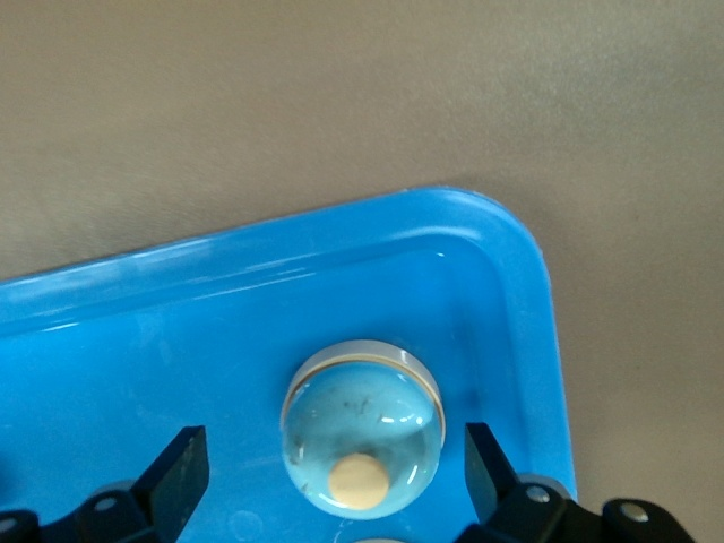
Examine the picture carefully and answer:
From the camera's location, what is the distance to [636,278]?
0.170 m

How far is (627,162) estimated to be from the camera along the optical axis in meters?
0.160

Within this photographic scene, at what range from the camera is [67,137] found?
16.7 cm

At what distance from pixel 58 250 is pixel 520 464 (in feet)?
0.662

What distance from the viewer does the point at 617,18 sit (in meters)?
0.149

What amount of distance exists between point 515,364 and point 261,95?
0.432ft

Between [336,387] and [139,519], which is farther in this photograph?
[336,387]

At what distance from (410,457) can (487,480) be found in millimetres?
32

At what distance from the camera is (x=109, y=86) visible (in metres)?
0.162

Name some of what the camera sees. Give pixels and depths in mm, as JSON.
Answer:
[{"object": "pale blue bell", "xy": [362, 436], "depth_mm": 145}]

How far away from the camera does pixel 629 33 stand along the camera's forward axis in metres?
0.150

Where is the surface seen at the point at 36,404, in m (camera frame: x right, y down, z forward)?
(-0.145, 0.058, 0.192)

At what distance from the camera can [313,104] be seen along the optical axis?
16.0cm

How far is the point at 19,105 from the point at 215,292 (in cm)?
10.2

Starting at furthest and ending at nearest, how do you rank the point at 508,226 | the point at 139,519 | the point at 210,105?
the point at 210,105 → the point at 508,226 → the point at 139,519

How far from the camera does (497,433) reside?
6.92 inches

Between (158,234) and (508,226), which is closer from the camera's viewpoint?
(508,226)

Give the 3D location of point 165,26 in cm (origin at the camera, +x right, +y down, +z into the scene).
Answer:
(-7.2, -8.9, 15.7)
